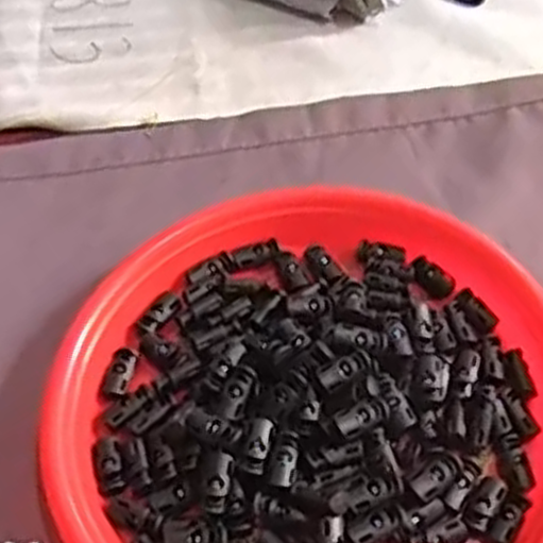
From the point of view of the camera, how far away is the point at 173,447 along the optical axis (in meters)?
0.41

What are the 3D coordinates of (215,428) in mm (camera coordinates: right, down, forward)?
(-27, 75, 397)

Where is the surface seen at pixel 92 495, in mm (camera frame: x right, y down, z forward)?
(-84, 106, 396)

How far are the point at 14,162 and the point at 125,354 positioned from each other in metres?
0.17

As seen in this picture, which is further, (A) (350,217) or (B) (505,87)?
(B) (505,87)

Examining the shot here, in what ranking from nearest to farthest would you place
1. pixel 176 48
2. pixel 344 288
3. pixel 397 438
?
pixel 397 438 < pixel 344 288 < pixel 176 48

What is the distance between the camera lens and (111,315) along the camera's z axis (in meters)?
0.45

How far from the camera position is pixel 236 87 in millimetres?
576

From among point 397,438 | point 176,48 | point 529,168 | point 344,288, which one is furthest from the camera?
point 176,48

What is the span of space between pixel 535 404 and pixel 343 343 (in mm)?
103

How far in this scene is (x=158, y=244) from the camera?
0.46 metres

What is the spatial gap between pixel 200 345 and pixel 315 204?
106 millimetres

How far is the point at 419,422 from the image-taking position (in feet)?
1.31

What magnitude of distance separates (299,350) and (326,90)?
217 mm

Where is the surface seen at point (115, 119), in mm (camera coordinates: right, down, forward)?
(-102, -99, 556)

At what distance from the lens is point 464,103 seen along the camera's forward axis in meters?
0.54

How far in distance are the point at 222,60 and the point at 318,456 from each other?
31.7 centimetres

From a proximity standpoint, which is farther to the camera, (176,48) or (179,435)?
(176,48)

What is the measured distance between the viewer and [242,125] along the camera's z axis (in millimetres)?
545

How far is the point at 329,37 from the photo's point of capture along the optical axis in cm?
59.8

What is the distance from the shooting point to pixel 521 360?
426 millimetres

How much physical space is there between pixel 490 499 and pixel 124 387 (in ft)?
0.63

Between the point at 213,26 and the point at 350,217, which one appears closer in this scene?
the point at 350,217
